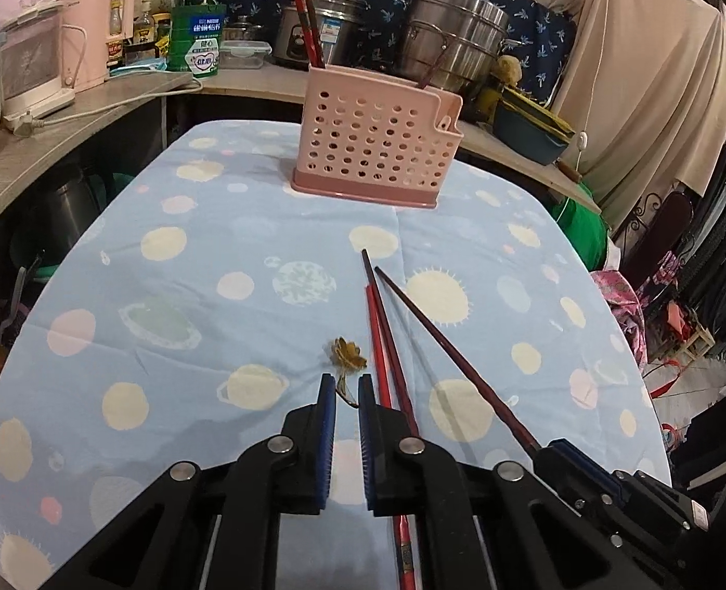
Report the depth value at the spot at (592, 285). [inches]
16.0 inches
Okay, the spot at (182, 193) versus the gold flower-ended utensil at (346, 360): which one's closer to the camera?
the gold flower-ended utensil at (346, 360)
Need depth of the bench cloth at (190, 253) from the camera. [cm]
24.8 centimeters
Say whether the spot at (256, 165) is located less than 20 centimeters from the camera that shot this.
no
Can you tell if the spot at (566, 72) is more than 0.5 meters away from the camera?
yes
